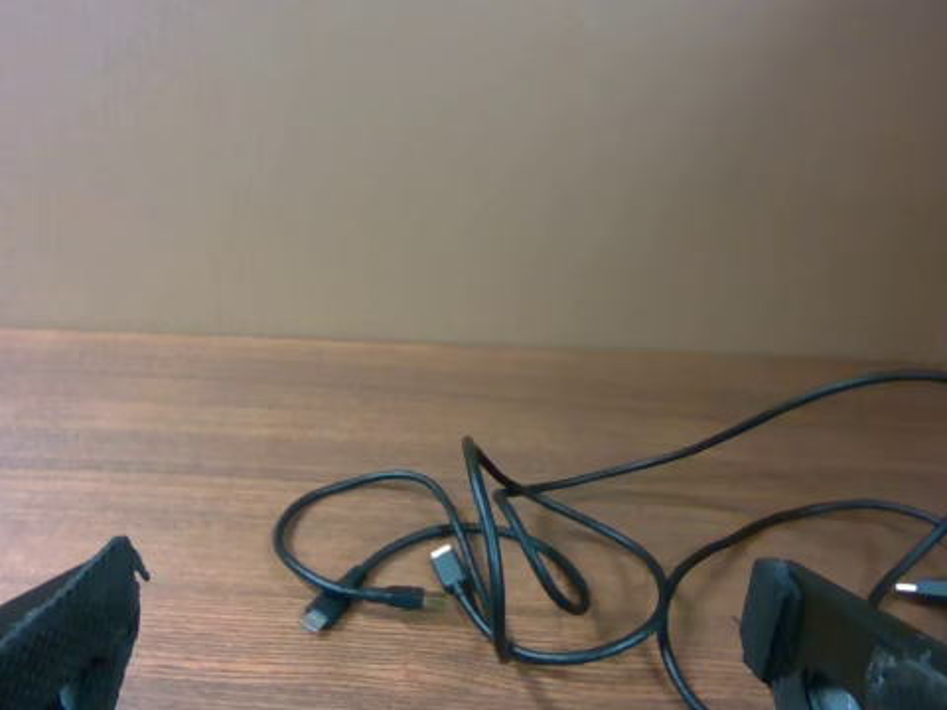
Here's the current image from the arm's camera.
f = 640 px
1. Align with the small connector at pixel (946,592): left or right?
The answer is right.
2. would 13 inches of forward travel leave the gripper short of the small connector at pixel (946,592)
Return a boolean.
false
